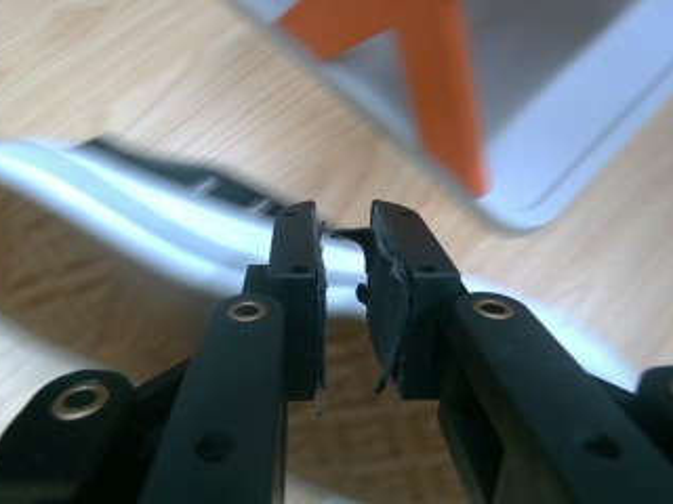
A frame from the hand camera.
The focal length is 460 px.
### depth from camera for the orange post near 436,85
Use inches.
7.5

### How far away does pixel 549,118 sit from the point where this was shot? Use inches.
9.8

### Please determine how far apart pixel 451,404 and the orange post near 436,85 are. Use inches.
5.8

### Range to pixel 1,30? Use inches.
9.6

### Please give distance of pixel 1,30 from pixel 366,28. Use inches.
8.2

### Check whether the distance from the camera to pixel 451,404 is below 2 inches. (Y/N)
N

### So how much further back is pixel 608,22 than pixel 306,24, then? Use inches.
1.9

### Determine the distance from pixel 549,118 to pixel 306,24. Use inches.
5.4

